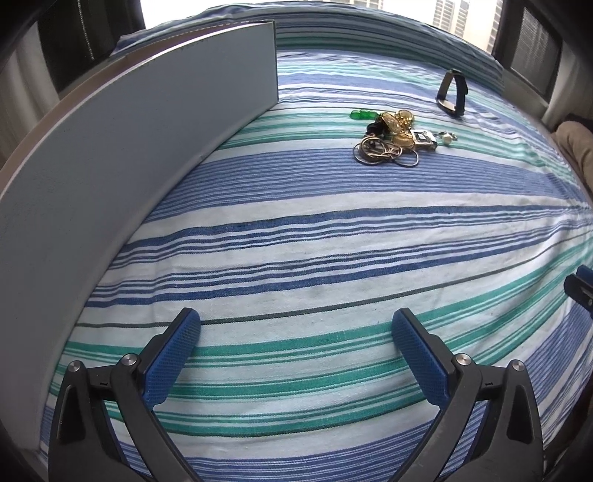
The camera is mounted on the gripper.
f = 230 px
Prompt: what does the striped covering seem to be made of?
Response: It seems to be made of woven fabric.

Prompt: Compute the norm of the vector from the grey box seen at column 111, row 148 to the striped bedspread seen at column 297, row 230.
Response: About 127 mm apart.

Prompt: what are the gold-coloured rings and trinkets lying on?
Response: On the striped cloth

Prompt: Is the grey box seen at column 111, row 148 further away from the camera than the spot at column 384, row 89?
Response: no

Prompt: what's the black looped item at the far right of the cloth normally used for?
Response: It looks like a wristwatch or band, normally worn on the wrist.

